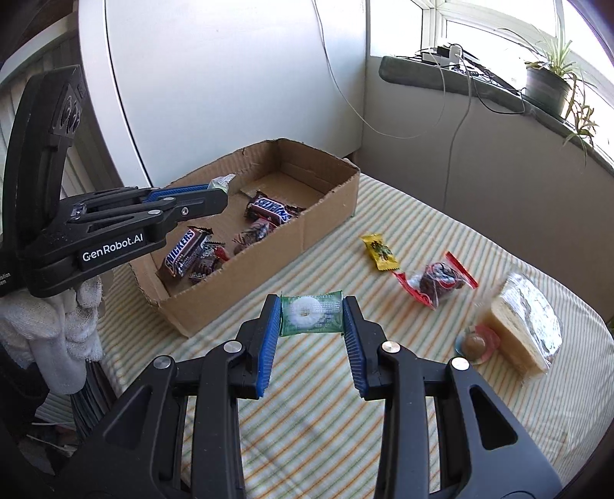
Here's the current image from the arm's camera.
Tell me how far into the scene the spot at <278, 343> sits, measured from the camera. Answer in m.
About 0.189 metres.
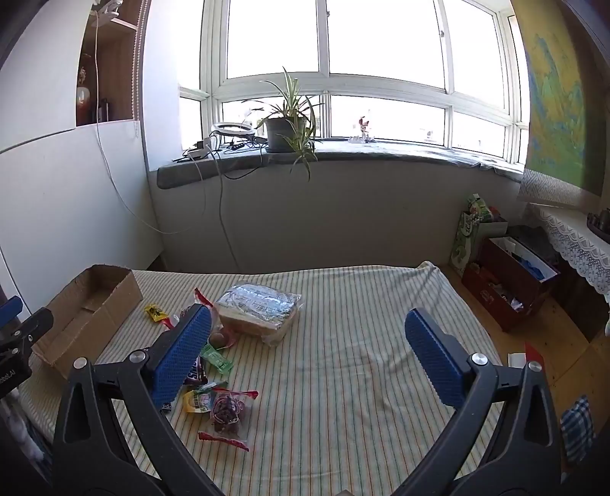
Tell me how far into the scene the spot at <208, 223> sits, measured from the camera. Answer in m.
About 0.769 metres.
